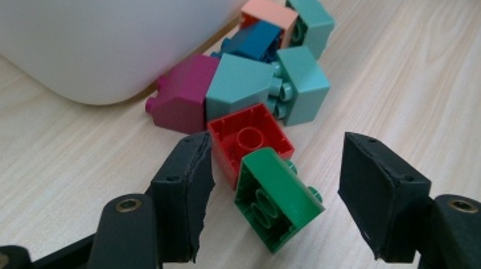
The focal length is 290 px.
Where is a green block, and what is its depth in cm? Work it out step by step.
Pixel: (279, 203)
Opposite edges: (241, 162), (300, 229)
Apparent size = √((300 − 241)² + (229 − 162)²) = 89 px
Actual size ≈ 3.2 cm
Distance from the camera = focal length × actual size / apparent size = 290 × 3.2 / 89 = 10.4 cm
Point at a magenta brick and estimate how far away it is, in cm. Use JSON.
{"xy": [175, 108], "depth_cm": 14.2}
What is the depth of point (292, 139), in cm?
16.7
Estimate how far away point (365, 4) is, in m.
0.25
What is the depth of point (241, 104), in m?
0.14
